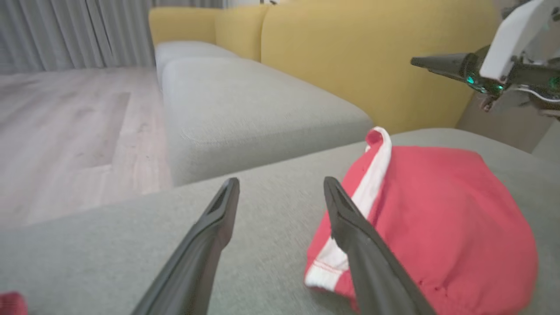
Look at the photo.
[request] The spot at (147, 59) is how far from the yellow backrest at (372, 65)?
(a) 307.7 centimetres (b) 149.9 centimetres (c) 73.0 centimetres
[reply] (a) 307.7 centimetres
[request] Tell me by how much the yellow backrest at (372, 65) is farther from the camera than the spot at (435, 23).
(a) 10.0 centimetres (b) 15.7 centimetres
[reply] (b) 15.7 centimetres
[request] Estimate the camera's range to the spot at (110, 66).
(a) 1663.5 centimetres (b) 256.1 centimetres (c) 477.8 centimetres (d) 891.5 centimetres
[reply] (b) 256.1 centimetres
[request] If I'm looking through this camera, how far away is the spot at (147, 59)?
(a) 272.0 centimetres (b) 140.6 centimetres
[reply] (a) 272.0 centimetres
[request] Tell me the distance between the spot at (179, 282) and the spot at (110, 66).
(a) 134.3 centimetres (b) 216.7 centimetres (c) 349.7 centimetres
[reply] (c) 349.7 centimetres
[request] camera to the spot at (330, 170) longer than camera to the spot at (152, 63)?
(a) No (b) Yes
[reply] (a) No
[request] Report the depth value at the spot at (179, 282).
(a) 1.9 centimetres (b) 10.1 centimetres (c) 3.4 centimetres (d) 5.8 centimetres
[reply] (d) 5.8 centimetres
